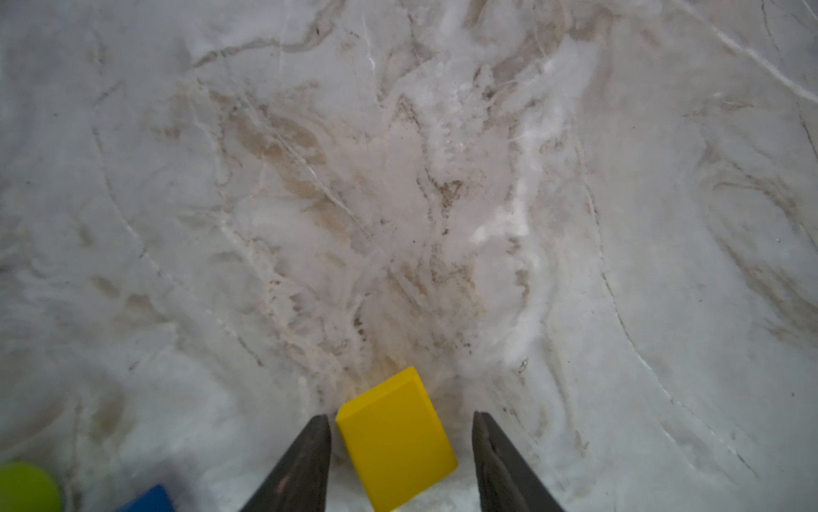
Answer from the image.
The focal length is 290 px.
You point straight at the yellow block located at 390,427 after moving 4 mm to the left and 5 mm up.
